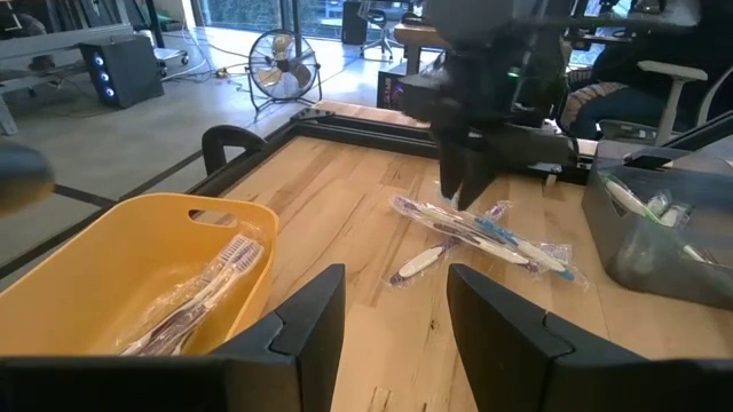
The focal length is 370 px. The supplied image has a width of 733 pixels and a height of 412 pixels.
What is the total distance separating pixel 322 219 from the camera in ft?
1.460

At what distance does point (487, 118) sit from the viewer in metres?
0.315

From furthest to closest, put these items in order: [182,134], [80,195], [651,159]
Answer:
[182,134]
[80,195]
[651,159]

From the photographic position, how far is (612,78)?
5.688 feet

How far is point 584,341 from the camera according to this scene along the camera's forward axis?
62 millimetres

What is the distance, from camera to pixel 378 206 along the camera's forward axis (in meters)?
0.473

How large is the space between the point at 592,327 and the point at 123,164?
8.857 feet

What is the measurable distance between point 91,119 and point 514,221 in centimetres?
352.1

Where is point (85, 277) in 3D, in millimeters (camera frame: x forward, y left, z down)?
(281, 217, 52)

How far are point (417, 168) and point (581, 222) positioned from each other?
0.755 feet

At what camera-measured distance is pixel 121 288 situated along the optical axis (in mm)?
314

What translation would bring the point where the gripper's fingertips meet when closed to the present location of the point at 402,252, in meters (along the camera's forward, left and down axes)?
(0.290, -0.026, 0.027)

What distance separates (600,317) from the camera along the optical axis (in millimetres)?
332

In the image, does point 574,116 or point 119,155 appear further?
point 119,155

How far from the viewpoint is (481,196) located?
0.499 m

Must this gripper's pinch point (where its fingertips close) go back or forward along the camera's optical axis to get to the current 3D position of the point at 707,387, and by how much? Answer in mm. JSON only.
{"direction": "back", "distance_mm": 74}

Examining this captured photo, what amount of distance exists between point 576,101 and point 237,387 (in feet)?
6.775

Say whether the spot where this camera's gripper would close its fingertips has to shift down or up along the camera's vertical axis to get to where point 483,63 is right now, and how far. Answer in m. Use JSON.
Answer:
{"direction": "up", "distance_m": 0.141}

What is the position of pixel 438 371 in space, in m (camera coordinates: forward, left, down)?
(0.284, -0.053, 0.124)

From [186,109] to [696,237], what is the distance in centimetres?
352.8

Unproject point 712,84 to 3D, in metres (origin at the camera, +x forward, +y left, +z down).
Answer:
(1.504, -1.409, -0.514)

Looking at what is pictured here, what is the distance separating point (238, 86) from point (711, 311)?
13.079 feet

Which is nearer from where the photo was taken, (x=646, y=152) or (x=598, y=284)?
(x=598, y=284)

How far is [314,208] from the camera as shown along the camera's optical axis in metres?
0.463

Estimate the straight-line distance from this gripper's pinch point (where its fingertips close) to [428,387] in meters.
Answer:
0.201

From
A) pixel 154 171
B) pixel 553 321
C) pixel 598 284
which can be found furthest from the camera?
pixel 154 171

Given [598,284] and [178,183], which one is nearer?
[598,284]
